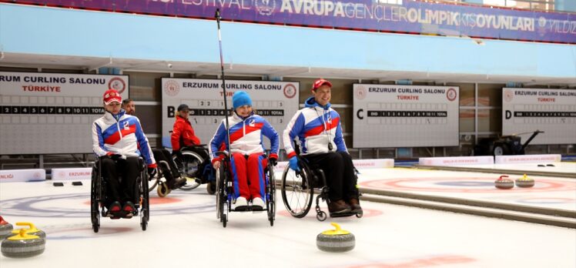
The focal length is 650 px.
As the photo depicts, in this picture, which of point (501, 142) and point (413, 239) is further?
point (501, 142)

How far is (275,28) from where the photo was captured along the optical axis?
13.1 metres

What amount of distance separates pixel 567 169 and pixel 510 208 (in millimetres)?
6612

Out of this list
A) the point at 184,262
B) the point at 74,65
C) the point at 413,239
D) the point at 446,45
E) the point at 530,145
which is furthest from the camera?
the point at 530,145

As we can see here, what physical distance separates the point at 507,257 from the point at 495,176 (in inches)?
261

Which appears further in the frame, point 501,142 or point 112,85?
point 501,142

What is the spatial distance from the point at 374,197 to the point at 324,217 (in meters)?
1.77

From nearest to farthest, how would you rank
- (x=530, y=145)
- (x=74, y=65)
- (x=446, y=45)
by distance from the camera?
1. (x=74, y=65)
2. (x=446, y=45)
3. (x=530, y=145)

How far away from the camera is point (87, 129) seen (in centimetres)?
1238

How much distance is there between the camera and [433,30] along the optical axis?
602 inches

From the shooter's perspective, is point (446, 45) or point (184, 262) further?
point (446, 45)

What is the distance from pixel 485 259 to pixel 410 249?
500mm

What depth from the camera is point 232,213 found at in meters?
6.12

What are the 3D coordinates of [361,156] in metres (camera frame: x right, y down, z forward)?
(1.77, 0.55, 15.67)

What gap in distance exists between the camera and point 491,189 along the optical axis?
7.83 meters

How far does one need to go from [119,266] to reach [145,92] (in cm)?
997

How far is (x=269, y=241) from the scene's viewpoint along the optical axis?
4.40m

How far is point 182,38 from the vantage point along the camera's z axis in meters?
11.9

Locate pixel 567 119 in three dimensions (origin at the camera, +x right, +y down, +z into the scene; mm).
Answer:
(7744, -395, 18047)

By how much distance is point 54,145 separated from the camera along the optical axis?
39.6 ft

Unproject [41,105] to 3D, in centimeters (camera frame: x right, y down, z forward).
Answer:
(-453, -52, 1198)

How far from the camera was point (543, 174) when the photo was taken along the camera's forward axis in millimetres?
10328

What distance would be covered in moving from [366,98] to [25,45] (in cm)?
779
